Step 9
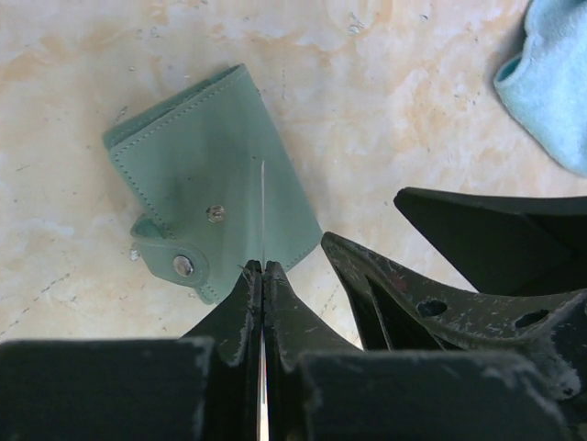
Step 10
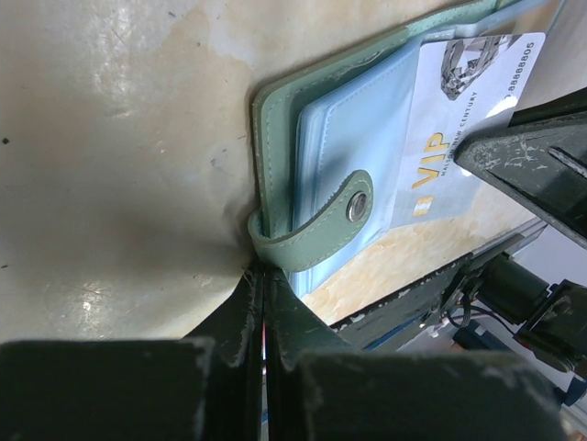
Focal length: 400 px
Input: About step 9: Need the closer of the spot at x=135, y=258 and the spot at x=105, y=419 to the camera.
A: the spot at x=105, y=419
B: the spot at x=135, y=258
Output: A
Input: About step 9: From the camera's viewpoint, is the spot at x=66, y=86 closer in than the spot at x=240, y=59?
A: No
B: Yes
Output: B
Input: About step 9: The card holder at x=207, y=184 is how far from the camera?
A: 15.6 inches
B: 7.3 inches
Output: B
